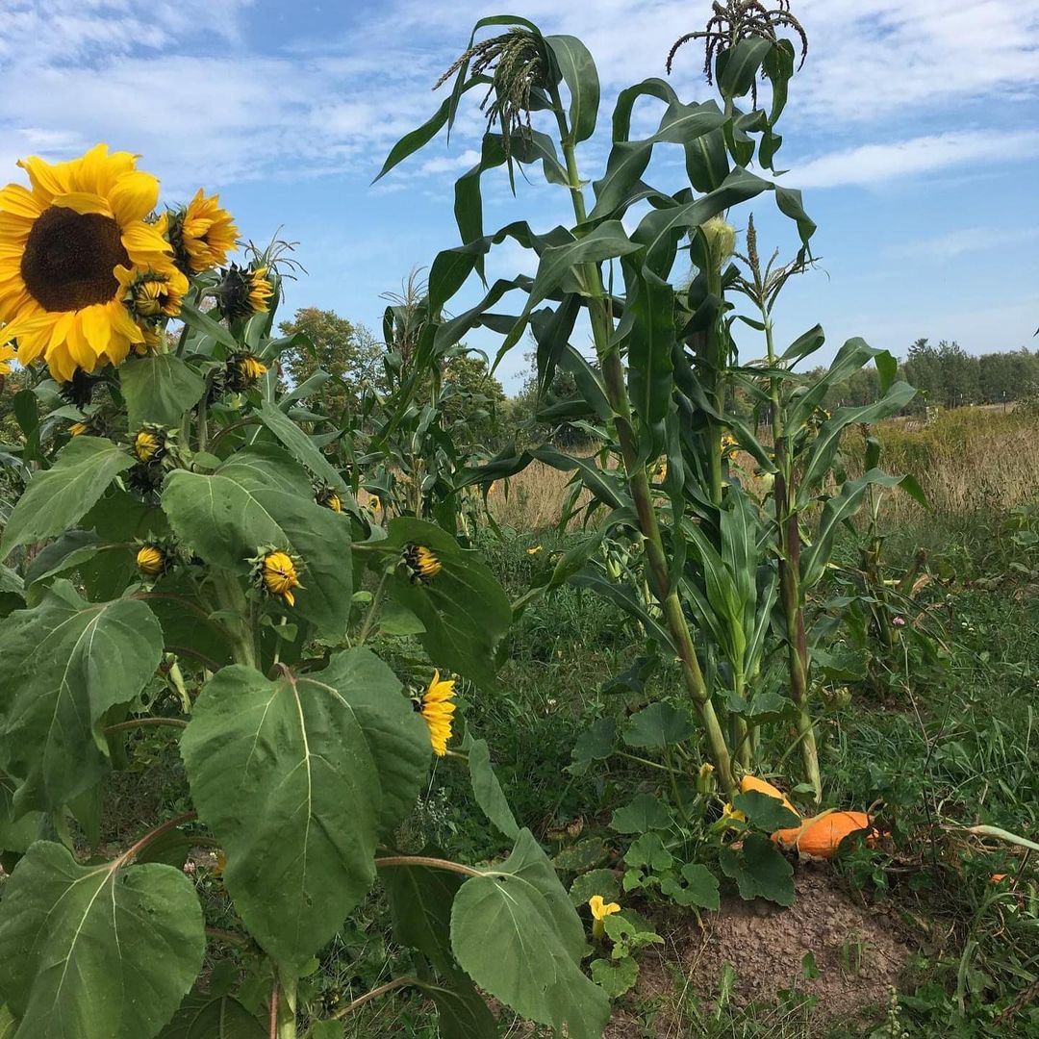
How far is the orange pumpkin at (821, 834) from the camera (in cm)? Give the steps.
Opposite edges: (785, 847), (866, 813)
Actual size ≈ 24.4 cm
Size in the image = √((866 - 785)² + (847 - 813)²) = 88 px
Focal length ≈ 900 px
Distance = focal length × actual size / size in the image = 900 × 24.4 / 88 = 249.5 cm
